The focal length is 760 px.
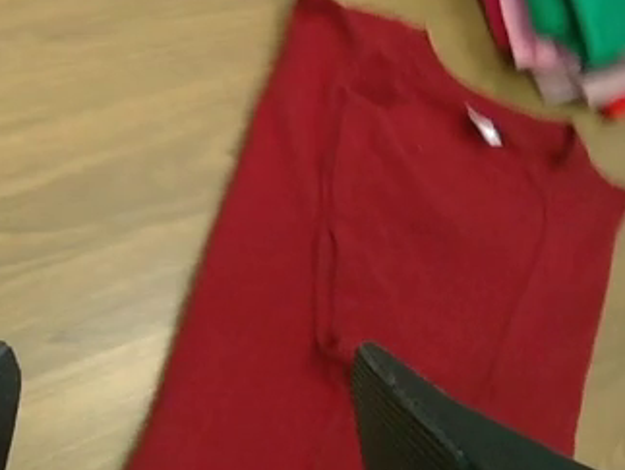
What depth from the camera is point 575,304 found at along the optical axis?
0.554 metres

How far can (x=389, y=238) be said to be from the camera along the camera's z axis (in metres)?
0.485

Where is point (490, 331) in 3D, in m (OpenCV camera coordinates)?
(0.113, 0.063, 0.505)

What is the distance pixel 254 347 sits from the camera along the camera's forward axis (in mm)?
417

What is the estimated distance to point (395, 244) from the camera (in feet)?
1.596

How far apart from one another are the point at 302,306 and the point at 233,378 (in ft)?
0.208

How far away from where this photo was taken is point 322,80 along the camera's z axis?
19.74 inches

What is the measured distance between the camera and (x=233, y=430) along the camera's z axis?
1.290 feet

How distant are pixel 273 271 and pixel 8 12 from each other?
210 millimetres

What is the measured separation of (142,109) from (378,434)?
345 mm

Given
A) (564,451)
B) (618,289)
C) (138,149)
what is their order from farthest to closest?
(618,289)
(564,451)
(138,149)

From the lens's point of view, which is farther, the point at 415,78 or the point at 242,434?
the point at 415,78

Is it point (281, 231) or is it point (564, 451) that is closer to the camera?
point (281, 231)

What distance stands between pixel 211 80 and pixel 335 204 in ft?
0.353

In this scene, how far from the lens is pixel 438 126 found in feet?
1.774

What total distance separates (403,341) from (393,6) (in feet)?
0.829

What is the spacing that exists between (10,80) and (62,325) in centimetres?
14.0

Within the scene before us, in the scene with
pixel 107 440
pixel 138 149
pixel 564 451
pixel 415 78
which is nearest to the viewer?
pixel 107 440

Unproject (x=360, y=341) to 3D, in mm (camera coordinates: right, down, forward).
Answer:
(27, 63, 450)

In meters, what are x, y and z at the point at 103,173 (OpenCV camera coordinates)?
(-0.115, -0.034, 0.409)

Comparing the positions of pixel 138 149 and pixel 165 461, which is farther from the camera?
pixel 138 149

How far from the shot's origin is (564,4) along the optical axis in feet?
1.817

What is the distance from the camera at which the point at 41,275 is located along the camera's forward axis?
1.223 ft
